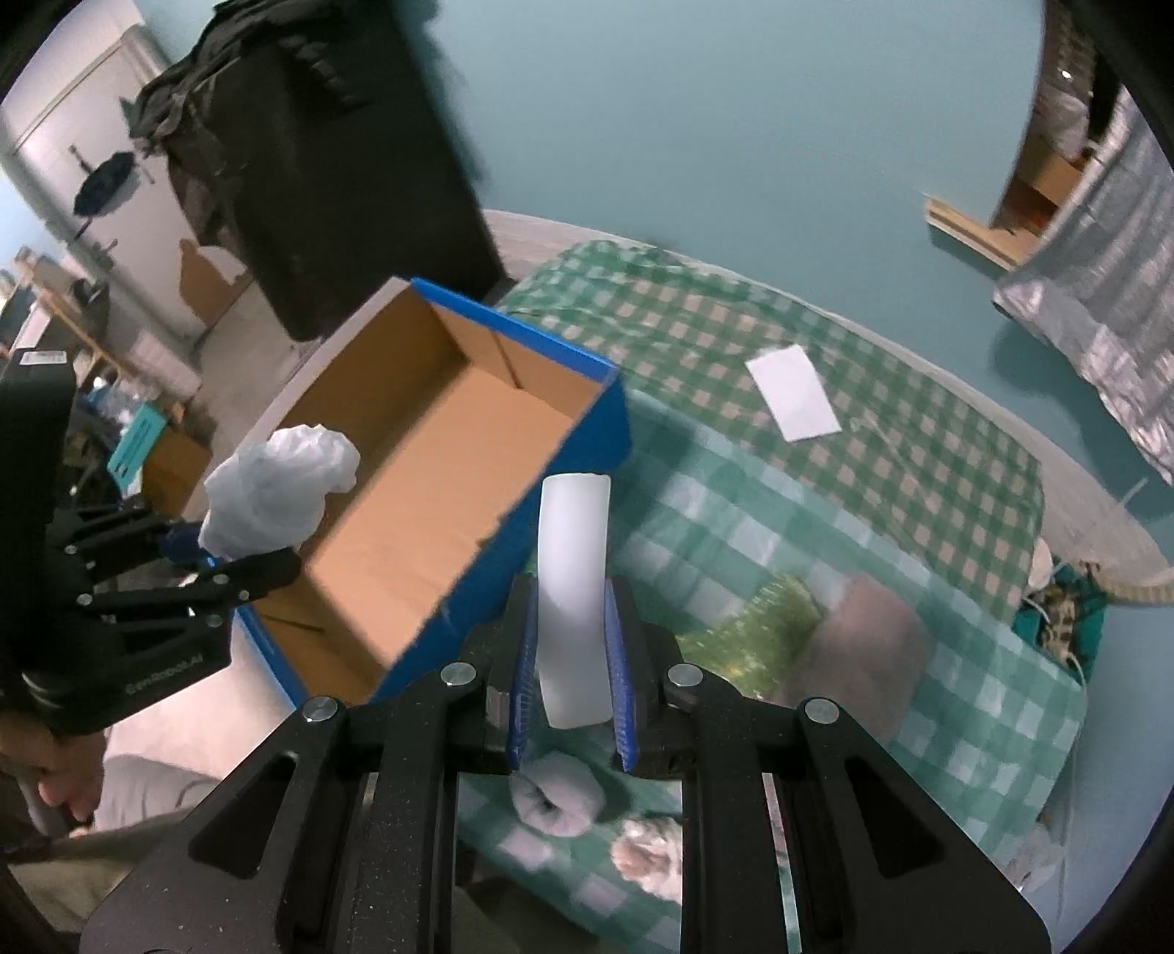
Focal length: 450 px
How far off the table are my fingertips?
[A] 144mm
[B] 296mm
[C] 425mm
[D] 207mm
D
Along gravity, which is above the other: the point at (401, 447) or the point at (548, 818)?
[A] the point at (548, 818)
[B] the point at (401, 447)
A
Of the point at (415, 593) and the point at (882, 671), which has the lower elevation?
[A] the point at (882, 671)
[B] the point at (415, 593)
B
